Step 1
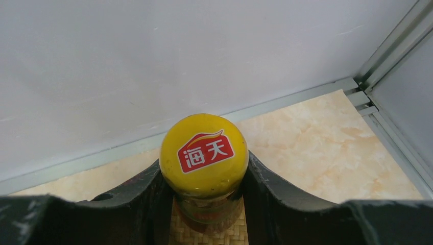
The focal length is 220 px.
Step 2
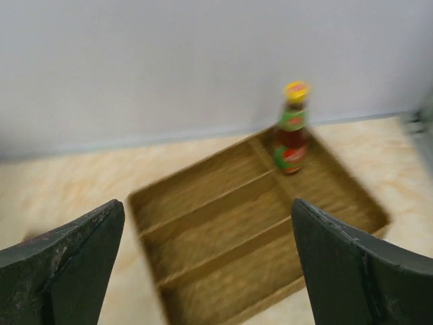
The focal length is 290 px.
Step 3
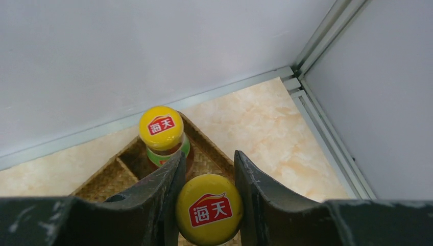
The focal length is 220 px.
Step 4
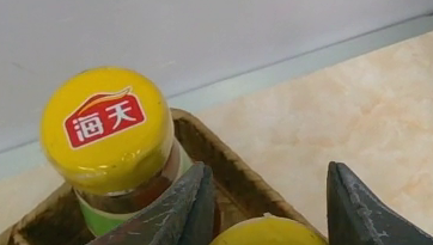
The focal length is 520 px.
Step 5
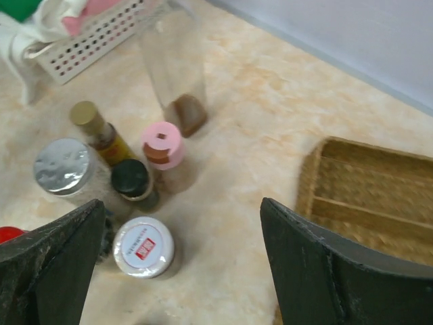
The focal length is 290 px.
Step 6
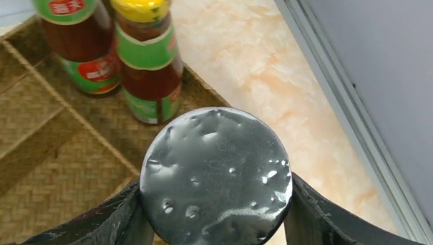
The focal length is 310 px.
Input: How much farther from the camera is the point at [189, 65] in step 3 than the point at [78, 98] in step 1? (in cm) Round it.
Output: 12 cm.
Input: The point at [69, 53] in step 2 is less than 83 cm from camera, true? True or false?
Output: True.
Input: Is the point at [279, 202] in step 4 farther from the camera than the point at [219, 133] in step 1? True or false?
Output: True.
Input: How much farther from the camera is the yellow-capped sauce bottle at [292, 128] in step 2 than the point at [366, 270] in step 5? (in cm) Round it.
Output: 38 cm.
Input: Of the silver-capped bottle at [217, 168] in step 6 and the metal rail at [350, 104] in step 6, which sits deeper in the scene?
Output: The metal rail.
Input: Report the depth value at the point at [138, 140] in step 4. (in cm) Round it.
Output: About 13 cm.
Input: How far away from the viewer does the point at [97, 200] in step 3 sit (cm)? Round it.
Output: About 31 cm.
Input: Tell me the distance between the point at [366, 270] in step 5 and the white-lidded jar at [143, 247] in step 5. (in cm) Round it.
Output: About 25 cm.
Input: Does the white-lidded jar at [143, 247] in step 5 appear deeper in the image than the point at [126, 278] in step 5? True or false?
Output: False.
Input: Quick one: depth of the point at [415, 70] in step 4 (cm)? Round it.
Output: About 36 cm.
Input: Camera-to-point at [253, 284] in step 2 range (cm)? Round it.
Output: About 45 cm.
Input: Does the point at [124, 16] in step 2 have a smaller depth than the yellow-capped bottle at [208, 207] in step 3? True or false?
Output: False.
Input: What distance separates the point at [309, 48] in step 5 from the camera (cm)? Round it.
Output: About 51 cm.
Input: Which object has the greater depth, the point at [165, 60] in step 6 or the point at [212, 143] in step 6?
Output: The point at [165, 60] in step 6.
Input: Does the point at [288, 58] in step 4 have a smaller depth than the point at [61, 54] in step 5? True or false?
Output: True.
